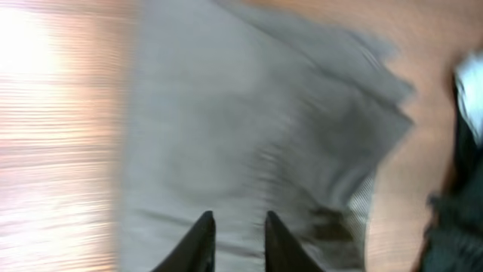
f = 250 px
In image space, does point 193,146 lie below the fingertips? no
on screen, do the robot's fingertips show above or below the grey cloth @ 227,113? below
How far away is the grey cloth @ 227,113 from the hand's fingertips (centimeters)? 15.4
